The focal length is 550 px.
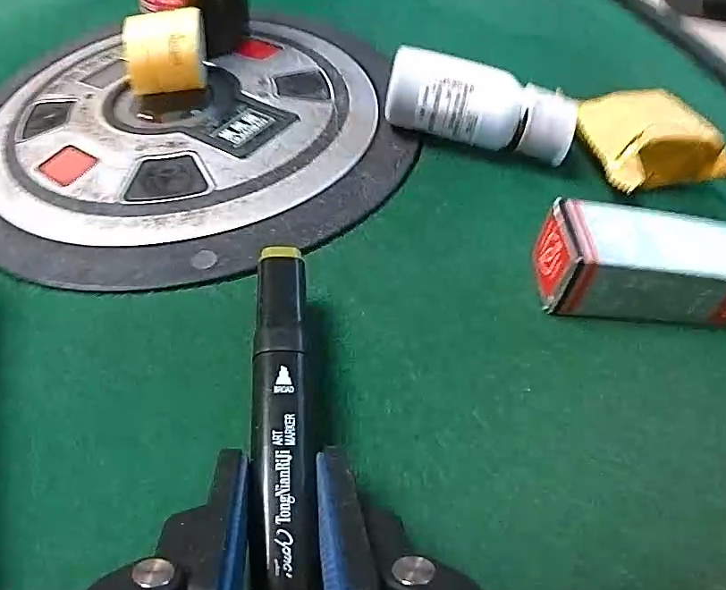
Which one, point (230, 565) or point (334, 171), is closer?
point (230, 565)

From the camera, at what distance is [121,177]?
0.199 m

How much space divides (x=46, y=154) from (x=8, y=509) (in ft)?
0.516

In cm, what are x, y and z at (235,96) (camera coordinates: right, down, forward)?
(-5.7, -9.4, 24.1)

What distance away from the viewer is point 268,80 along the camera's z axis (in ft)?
0.829

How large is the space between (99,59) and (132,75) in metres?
0.065

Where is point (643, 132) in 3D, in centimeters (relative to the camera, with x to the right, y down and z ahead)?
(12.8, -7.3, 21.7)

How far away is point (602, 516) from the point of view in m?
0.137

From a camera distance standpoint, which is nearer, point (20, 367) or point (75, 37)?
point (20, 367)

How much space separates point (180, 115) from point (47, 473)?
166 mm

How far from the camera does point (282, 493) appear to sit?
0.348 feet

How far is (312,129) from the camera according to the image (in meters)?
0.229

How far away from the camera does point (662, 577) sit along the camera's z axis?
12.6cm

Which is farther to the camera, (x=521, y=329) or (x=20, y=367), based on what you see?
(x=521, y=329)

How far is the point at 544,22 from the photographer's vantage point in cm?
35.4

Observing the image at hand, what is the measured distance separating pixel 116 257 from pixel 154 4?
151 mm

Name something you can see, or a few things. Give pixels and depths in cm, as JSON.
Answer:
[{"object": "yellow tape roll", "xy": [164, 52], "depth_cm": 21.4}, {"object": "green table", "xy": [553, 436], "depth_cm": 15.2}, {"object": "black art marker", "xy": [281, 400], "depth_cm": 12.0}, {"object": "round grey control panel", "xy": [178, 150], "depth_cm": 21.1}]

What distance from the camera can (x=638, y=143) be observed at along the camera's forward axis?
215mm
